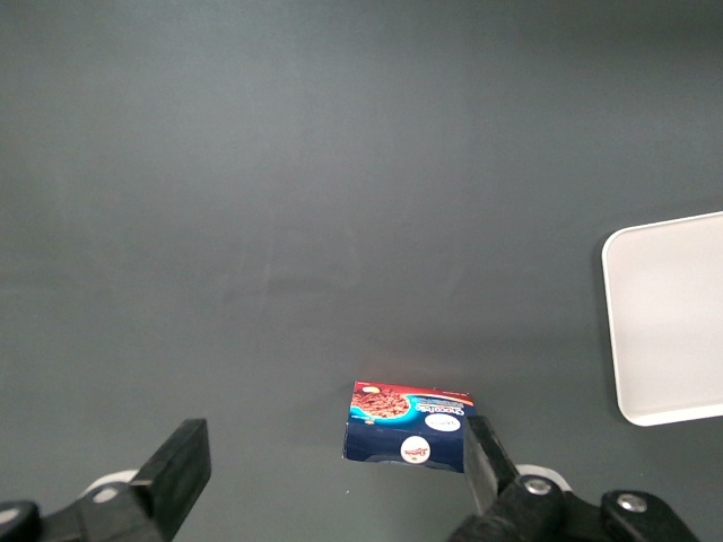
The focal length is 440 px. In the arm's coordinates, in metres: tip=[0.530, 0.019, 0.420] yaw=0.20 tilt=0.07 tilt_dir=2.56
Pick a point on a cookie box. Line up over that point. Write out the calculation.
Cookie box: pixel (408, 424)
Going straight down, the gripper lands at: (370, 279)
Offset right in the image ≈ 0.045 m
Offset up in the image ≈ -0.153 m
Image right, in the arm's axes = (cos(yaw), sin(yaw)) = (cos(0.20), sin(0.20)) = (0.980, 0.199)
Image up, in the arm's axes = (-sin(yaw), cos(yaw)) = (-0.199, 0.980)
Move = offset right × image right + offset up × image up = 0.045 × (0.980, 0.199) + (-0.153) × (-0.199, 0.980) = (0.075, -0.141) m
Goal = tip + move = (0.530, 0.019) + (0.075, -0.141) = (0.605, -0.122) m
Distance to move = √(0.075² + (-0.141)²) = 0.160 m
Lined up before the move (within 0.02 m)? 0.160 ≥ 0.02, so no
